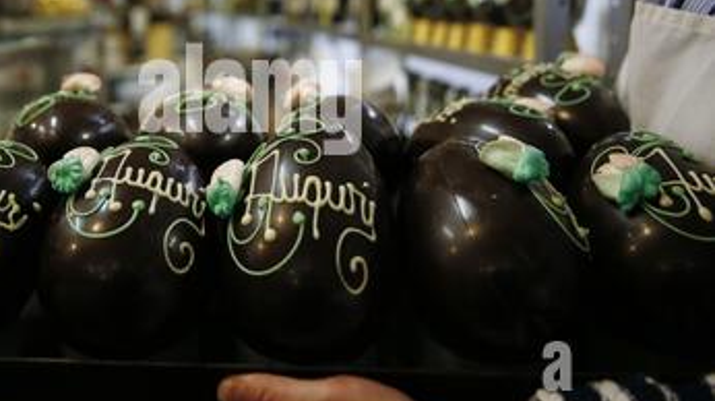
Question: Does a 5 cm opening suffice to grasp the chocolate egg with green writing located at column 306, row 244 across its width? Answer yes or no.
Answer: No.

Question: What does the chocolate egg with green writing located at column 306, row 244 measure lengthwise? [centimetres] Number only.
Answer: 17.1

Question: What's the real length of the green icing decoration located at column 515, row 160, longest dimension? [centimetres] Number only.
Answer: 5.0

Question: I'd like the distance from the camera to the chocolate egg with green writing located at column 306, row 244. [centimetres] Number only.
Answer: 83.1

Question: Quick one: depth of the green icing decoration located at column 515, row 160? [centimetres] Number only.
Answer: 84.0

